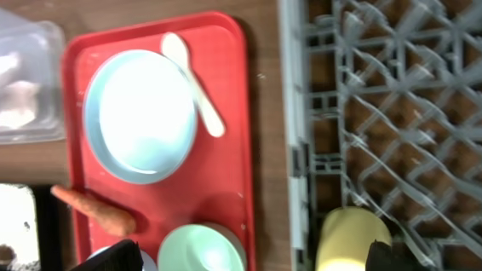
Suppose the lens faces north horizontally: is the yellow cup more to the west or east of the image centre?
east
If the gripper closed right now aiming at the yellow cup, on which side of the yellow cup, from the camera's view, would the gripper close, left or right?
left
